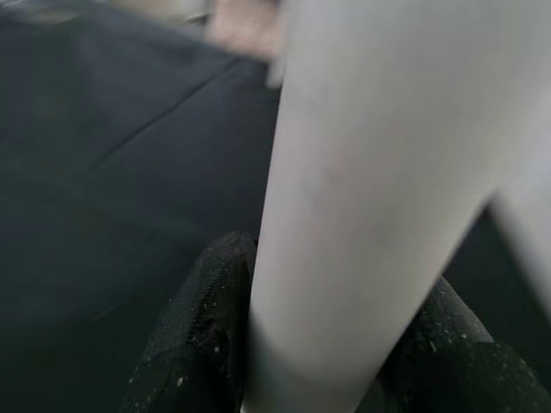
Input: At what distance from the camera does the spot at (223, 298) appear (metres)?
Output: Looks like 0.067 metres.
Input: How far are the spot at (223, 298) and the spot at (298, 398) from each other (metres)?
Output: About 0.024 metres.
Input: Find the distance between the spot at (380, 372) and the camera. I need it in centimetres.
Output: Depth: 6.8 centimetres.
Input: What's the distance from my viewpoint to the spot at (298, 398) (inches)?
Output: About 2.6 inches from the camera.
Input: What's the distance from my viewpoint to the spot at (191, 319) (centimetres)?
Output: 6.2 centimetres from the camera.
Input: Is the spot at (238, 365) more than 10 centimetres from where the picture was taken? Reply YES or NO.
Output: NO
